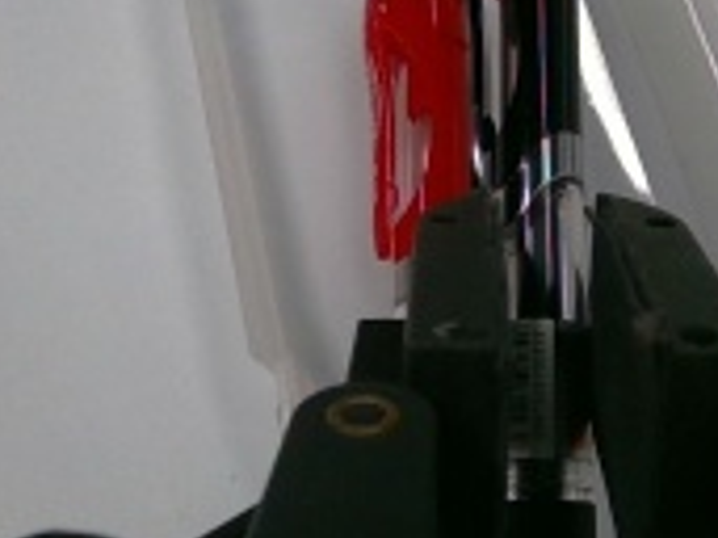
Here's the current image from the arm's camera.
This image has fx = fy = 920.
Pixel (690, 489) has a depth from the camera of 7.2 cm.
The distance between the lens and the black pen @ (526, 56) is 10.6 cm.
The distance from the camera to the red pen @ (417, 94) is 12.2 cm.
In this image, the depth of pixel (60, 208) is roughly 14.4 cm.
Of pixel (400, 107) and pixel (661, 2), the shallower in depth is pixel (400, 107).
The estimated depth of pixel (346, 111) from the camera is 14.6 cm.
Pixel (396, 266) appears at a camera distance of 13.2 cm.
In this image, the depth of pixel (153, 233) is roughly 14.3 cm.
